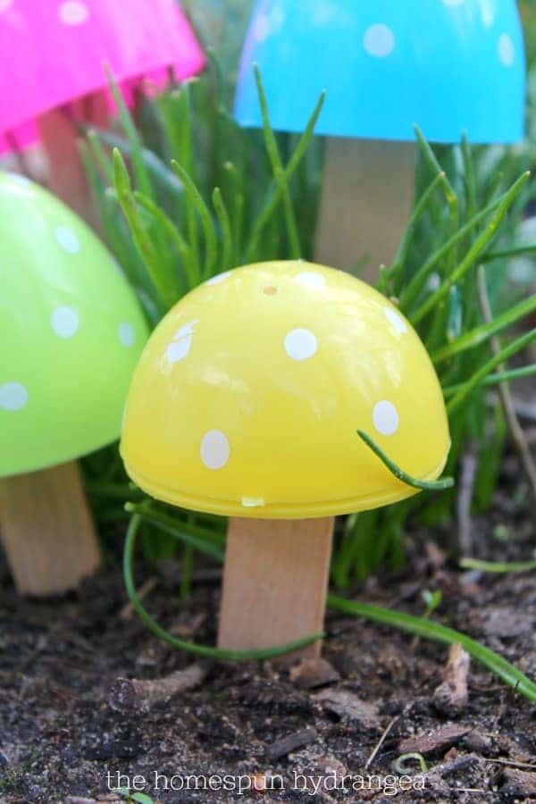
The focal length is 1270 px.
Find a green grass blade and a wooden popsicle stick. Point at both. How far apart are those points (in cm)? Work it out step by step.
Green grass blade: pixel (283, 181), depth ≈ 20.1 cm
Wooden popsicle stick: pixel (365, 202), depth ≈ 23.3 cm
Gap across the image ≈ 1.6 cm
Depth gap = 23.3 - 20.1 = 3.2 cm
Straight-line distance = √(gap across the image² + depth gap²) = √(1.6² + 3.2²) = 3.6 cm
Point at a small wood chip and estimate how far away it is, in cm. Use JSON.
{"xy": [154, 689], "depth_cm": 19.1}
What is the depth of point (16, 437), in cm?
18.9
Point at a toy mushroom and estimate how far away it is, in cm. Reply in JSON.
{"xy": [281, 427], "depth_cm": 16.7}
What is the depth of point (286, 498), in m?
0.17
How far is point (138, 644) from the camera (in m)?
0.21
